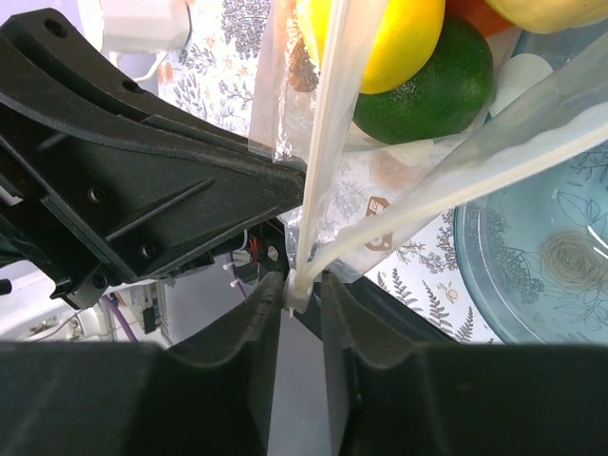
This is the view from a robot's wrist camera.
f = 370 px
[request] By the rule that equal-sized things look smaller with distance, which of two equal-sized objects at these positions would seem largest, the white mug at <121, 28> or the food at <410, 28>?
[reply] The food
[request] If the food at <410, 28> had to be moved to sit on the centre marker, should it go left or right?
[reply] Left
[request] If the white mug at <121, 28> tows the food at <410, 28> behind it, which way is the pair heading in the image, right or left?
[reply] Left
